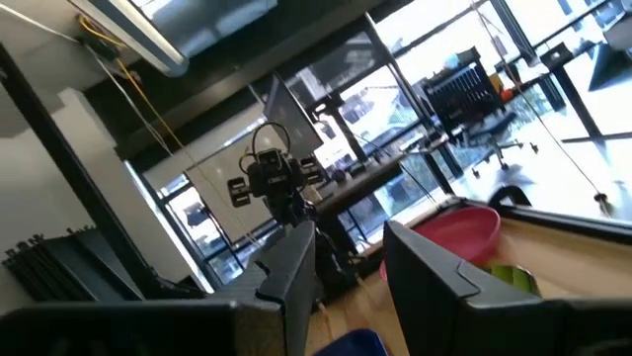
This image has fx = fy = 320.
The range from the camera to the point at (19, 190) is 261.2 centimeters.
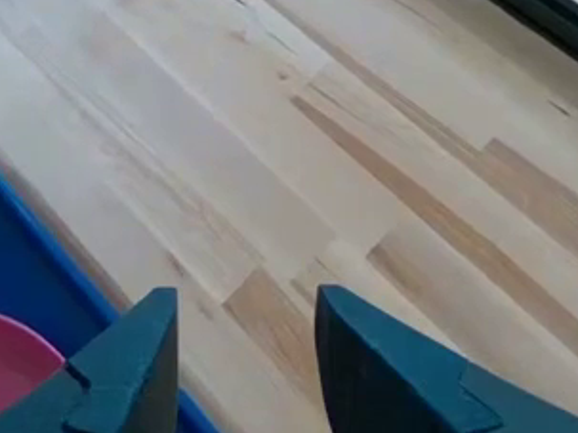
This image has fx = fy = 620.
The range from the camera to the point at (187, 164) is 44.6 centimeters.
